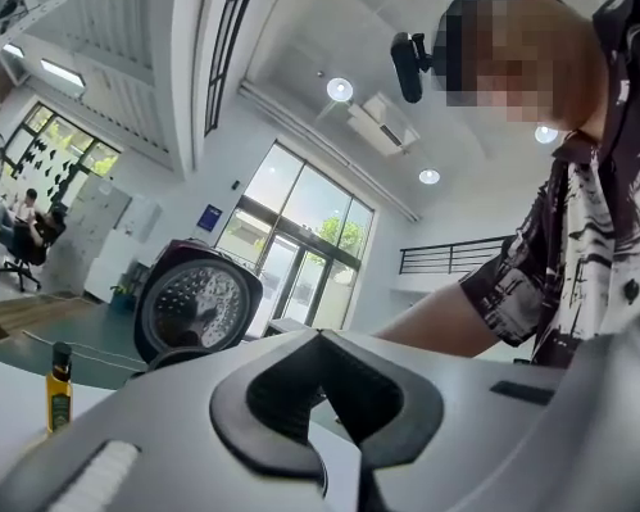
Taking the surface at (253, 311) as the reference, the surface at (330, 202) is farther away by 4.61 m.
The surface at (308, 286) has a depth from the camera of 4.66 m.
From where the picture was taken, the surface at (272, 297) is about 4.19 m away.
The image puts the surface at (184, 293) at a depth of 0.33 m.
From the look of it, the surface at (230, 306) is 0.43 m from the camera.
